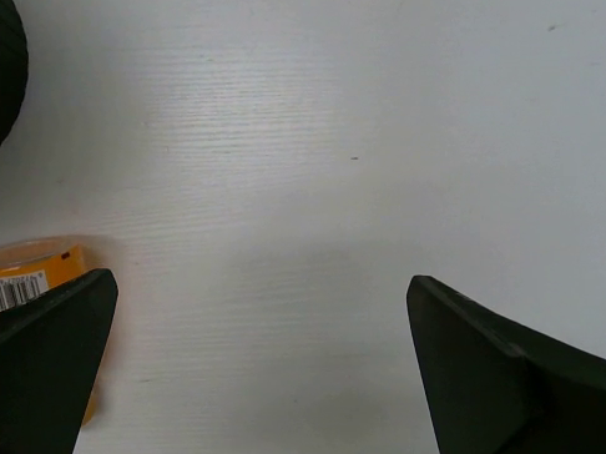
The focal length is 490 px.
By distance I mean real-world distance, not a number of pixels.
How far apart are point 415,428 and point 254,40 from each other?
0.953 ft

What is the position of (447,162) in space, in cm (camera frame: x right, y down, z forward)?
(9.9, -4.4, 34.1)

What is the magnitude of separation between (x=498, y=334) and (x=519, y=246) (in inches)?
10.59

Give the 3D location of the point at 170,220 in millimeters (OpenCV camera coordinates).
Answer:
(-92, -5, 333)

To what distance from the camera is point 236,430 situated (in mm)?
334

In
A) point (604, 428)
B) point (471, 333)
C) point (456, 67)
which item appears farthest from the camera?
point (456, 67)

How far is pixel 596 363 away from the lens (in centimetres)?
8.4

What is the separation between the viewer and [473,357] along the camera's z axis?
0.102 meters

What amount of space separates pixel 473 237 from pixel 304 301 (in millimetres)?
124

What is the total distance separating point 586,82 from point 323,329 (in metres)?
0.250

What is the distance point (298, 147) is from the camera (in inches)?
13.27

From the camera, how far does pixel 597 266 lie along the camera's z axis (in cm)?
34.5

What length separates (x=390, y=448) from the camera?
0.338m

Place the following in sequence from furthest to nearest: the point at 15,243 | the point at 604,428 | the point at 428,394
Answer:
the point at 15,243 > the point at 428,394 > the point at 604,428

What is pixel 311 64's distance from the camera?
0.338 m

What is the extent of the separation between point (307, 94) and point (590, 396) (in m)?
0.298

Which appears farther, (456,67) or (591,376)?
(456,67)

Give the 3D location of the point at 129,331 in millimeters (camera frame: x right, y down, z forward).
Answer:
(-121, 72, 332)

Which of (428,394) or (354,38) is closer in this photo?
(428,394)

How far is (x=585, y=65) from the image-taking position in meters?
0.347

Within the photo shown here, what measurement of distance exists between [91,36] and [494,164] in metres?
0.293

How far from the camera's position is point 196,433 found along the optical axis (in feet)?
1.092

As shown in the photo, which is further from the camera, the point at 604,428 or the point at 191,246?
the point at 191,246
